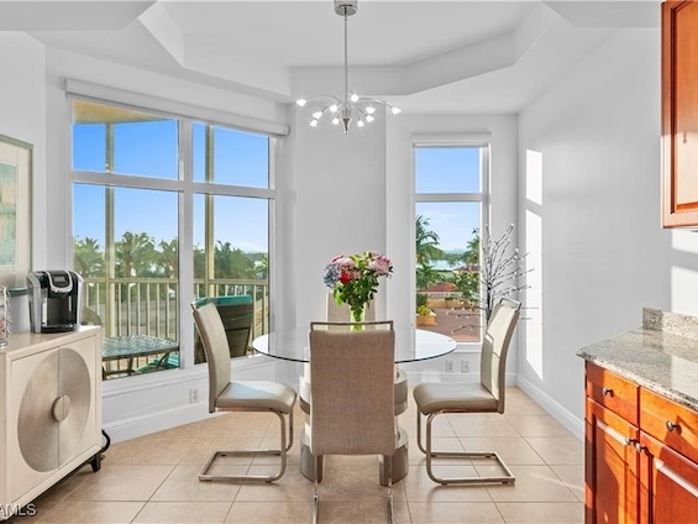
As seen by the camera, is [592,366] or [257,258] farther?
[257,258]

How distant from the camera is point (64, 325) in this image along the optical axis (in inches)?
115

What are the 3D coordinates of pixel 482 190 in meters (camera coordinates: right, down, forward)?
(1.31, -0.70, 5.07)

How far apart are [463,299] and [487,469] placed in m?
2.15

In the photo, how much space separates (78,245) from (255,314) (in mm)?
1575

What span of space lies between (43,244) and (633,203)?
364 centimetres

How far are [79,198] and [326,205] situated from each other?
198 centimetres

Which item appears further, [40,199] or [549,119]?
[549,119]

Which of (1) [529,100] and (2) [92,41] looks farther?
(1) [529,100]

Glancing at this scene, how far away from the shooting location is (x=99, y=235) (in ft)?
12.3

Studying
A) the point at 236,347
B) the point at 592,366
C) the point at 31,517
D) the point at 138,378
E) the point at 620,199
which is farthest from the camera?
the point at 236,347

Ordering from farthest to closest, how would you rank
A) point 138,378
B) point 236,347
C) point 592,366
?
point 236,347, point 138,378, point 592,366

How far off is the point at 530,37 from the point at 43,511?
3.97 metres

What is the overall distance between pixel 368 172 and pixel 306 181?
0.56 m

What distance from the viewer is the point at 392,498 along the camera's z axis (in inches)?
109

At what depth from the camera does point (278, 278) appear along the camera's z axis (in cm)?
471

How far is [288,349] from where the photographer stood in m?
3.07

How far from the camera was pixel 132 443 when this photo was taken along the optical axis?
3.60 meters

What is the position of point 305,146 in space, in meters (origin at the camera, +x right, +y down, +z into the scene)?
(-0.39, -1.04, 4.64)

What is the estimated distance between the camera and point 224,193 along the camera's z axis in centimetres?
439

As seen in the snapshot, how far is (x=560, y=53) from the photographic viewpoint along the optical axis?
349cm

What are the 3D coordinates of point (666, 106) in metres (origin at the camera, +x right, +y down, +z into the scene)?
(1.37, -0.67, 2.23)

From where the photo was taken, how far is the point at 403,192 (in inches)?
198
